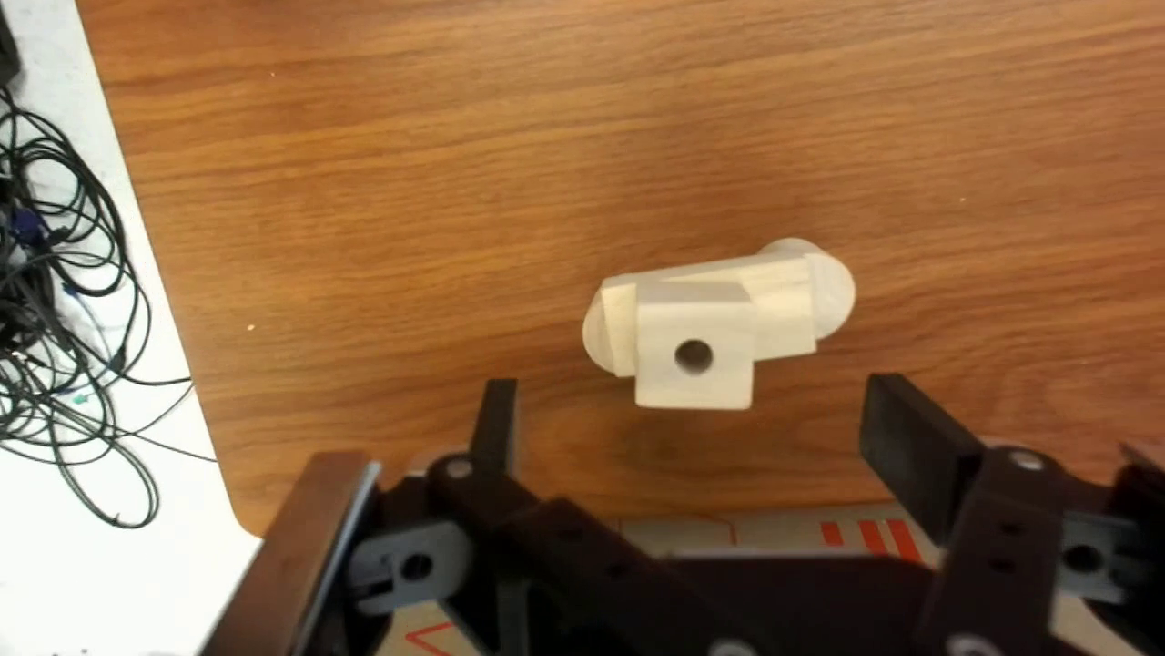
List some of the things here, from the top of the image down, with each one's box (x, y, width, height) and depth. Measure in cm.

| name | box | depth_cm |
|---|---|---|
| black cable bundle | [0, 88, 214, 440] | 115.1 |
| cream block with hole | [582, 238, 274, 139] | 19.1 |
| cream round block | [582, 238, 274, 171] | 19.1 |
| cream rectangular block | [599, 253, 217, 124] | 19.1 |
| cream rectangular block | [635, 281, 122, 128] | 20.0 |

